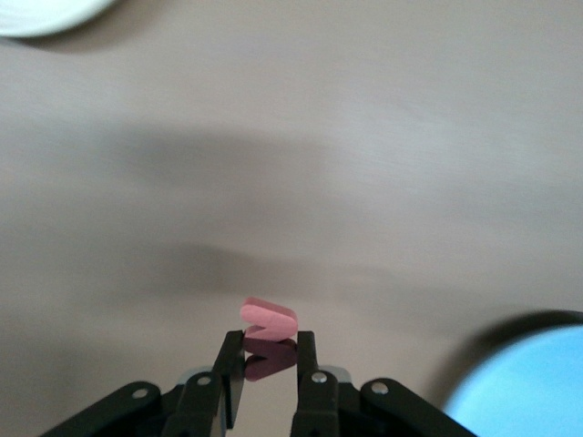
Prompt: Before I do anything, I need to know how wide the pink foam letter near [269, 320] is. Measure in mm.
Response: 15 mm

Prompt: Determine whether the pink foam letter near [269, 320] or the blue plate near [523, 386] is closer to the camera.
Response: the pink foam letter

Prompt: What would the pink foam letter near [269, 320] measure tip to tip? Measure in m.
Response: 0.023 m

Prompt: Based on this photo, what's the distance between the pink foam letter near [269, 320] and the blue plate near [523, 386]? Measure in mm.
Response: 232 mm

